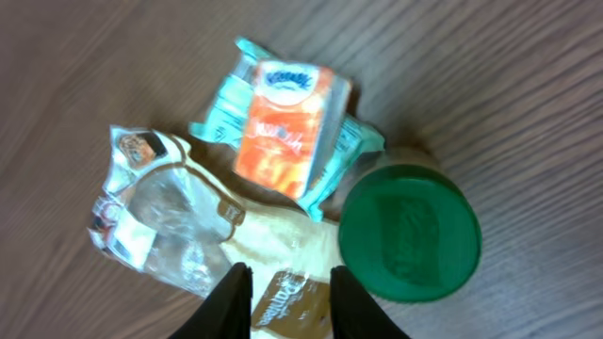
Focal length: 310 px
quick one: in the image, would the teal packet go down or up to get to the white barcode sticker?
down
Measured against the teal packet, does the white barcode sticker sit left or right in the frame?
left
